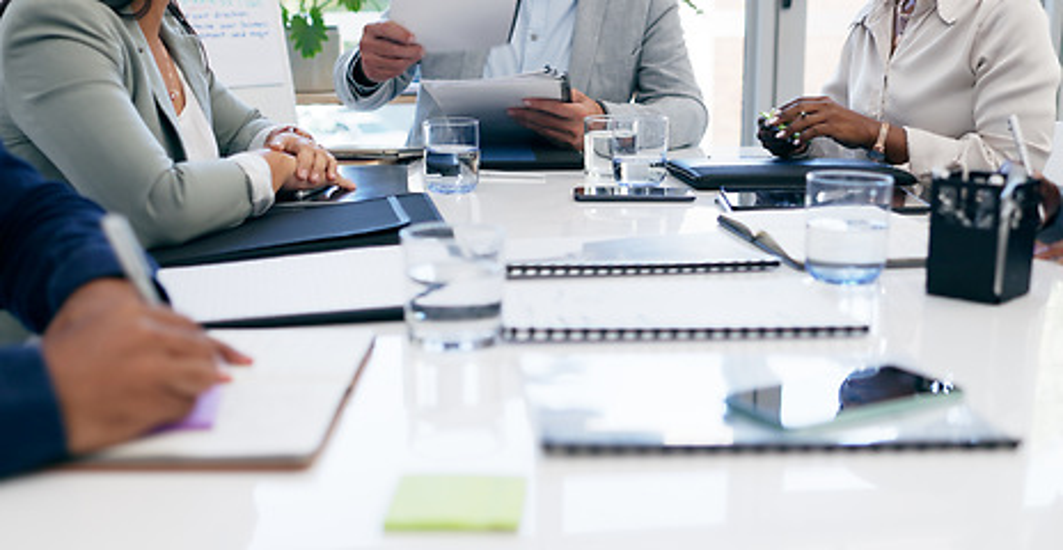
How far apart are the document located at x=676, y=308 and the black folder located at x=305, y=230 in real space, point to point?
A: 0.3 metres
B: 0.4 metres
B
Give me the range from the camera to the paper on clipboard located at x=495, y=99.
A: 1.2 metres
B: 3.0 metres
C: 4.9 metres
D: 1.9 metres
D
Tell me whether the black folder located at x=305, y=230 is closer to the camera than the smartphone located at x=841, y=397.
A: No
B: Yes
A
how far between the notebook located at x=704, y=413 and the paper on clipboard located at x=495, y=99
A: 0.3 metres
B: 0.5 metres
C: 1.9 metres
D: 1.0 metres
D
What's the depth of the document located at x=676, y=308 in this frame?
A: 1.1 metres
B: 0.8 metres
A
